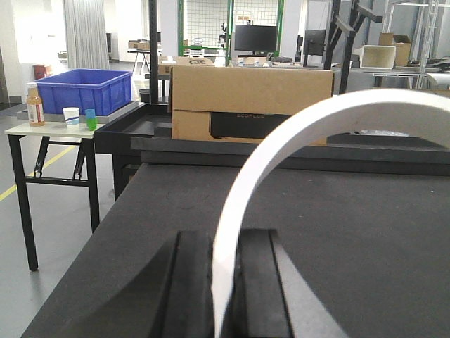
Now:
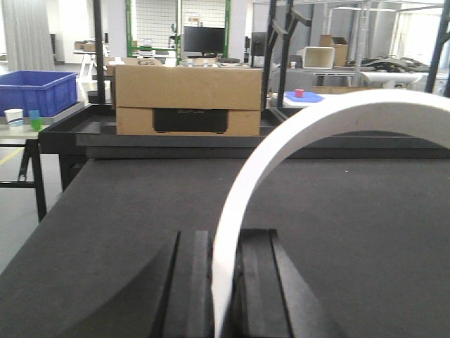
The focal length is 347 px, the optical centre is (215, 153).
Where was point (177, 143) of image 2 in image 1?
[234, 149]
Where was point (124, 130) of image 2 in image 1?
[179, 134]
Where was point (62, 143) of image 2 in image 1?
[116, 143]
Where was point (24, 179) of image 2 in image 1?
[79, 177]
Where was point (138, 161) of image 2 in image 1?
[193, 167]
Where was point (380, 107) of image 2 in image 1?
moved
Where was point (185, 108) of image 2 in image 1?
[245, 113]
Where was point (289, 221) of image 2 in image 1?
[369, 250]
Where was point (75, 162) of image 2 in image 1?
[128, 162]
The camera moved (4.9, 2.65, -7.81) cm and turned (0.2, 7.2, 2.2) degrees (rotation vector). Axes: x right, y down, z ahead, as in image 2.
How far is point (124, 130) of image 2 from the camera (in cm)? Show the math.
Same point in image 1: (179, 134)
Lens distortion: small
Without the rotation = (179, 134) rotated by (-0.2, -7.2, -2.2) degrees = (133, 137)
Shift in x = 133 - 124 = 9 px, too small to triangulate
Estimated depth ≈ 112.9 cm
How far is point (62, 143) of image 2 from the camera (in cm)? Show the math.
Same point in image 1: (116, 143)
Lens distortion: small
Without the rotation = (116, 143) rotated by (-0.2, -7.2, -2.2) degrees = (67, 149)
Shift in y = 149 - 143 = 6 px, too small to triangulate
Estimated depth ≈ 154.0 cm
